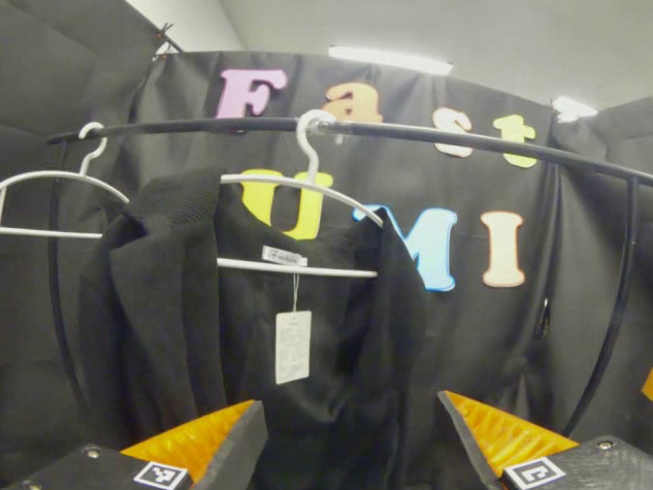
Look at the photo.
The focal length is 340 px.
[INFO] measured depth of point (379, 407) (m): 0.389
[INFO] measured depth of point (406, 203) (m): 1.059
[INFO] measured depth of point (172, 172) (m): 1.076
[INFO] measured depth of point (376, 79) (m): 1.183
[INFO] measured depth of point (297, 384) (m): 0.365
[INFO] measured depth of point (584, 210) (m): 0.813
